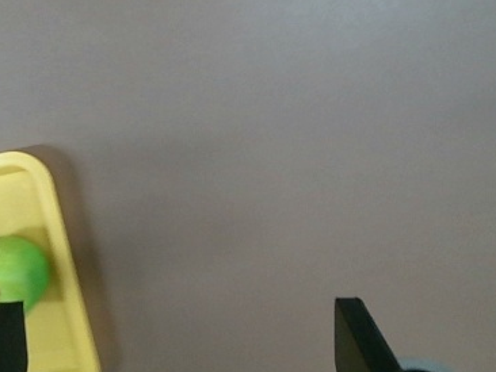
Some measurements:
**Question:** Which side of the fingers is the apple on, and how far over (inches)?
**Answer:** 7.1 to the left

**Question:** Project the fingertip-to-apple vector onto the approach axis: how long is it (inches)?
**Answer:** 11.7

